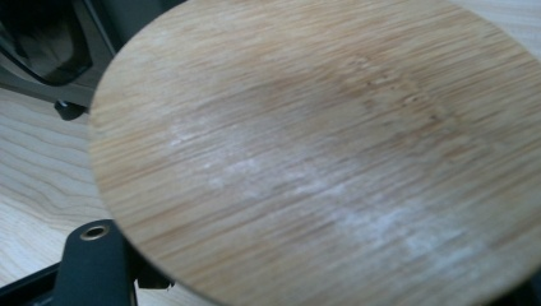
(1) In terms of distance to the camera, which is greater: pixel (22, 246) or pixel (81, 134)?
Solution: pixel (81, 134)
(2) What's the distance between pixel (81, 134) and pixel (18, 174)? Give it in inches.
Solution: 1.6 in
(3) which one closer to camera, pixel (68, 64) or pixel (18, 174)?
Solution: pixel (68, 64)
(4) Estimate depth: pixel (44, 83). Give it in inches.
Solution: 5.0 in
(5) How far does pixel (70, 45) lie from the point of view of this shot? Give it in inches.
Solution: 5.1 in
